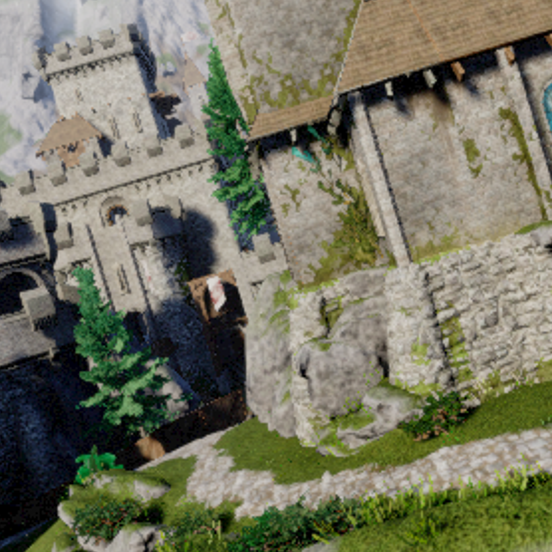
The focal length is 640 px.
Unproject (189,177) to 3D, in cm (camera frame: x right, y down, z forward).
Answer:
(-786, -910, 5871)

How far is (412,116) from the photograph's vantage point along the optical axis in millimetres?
19851

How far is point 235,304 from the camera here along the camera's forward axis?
190 ft

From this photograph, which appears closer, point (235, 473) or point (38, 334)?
point (235, 473)

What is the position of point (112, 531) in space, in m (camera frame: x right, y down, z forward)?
(-4.98, 7.80, 19.73)

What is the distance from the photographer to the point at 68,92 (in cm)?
7065

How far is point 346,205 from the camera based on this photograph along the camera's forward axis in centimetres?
2293

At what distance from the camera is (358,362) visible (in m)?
20.2

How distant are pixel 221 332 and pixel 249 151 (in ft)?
125

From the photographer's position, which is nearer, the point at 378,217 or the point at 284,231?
the point at 378,217

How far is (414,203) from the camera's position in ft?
65.4

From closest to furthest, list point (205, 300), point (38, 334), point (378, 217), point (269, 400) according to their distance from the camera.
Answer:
point (378, 217) → point (269, 400) → point (38, 334) → point (205, 300)

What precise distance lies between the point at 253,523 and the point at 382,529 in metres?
6.76

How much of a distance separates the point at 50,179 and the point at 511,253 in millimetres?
48094

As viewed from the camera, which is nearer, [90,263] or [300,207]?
[300,207]

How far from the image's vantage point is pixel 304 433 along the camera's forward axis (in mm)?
21848

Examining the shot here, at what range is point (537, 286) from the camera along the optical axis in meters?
19.0

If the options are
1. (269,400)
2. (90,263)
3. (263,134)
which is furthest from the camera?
(90,263)

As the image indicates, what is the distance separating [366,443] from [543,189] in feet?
31.2

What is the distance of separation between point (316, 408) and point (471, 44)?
12736mm

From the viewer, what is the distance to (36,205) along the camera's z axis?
4071 centimetres

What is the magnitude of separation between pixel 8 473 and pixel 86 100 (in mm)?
46997

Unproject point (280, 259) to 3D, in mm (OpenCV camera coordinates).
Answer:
(491, -1425, 52279)
